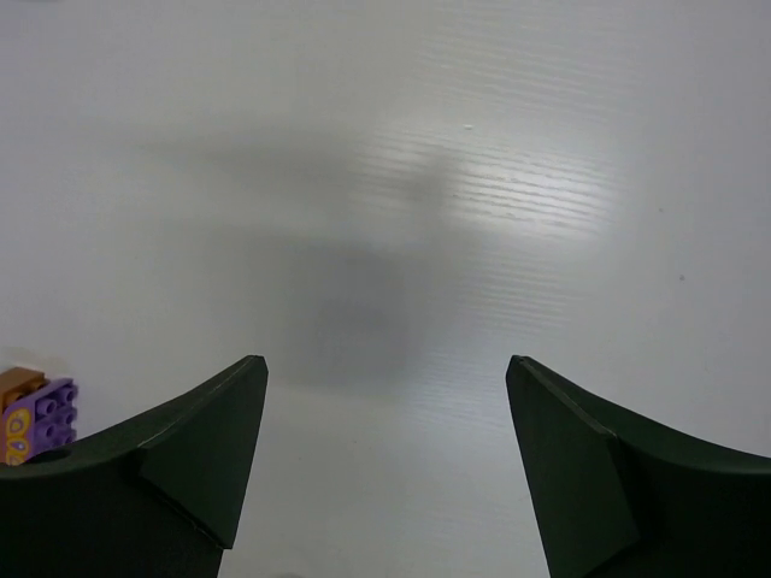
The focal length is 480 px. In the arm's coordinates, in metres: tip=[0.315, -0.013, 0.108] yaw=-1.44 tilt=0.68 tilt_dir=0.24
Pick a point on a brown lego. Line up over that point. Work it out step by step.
Brown lego: at (19, 382)
Going straight down, the gripper lands at: (407, 293)
Gap right in the picture ≈ -0.233 m
Gap up in the picture ≈ -0.054 m
Picture right, in the arm's axes = (cos(yaw), sin(yaw)) = (cos(-1.44), sin(-1.44)) = (0.130, -0.991)
Picture up, in the arm's axes = (-sin(yaw), cos(yaw)) = (0.991, 0.130)
Move = gap right · picture right + gap up · picture up = -0.233 · (0.130, -0.991) + (-0.054) · (0.991, 0.130) = (-0.084, 0.224) m
Goal = tip + move = (0.315, -0.013) + (-0.084, 0.224) = (0.231, 0.211) m
Distance to move = √((-0.084)² + 0.224²) = 0.239 m
Lined up before the move (within 0.02 m)? 0.239 ≥ 0.02, so no
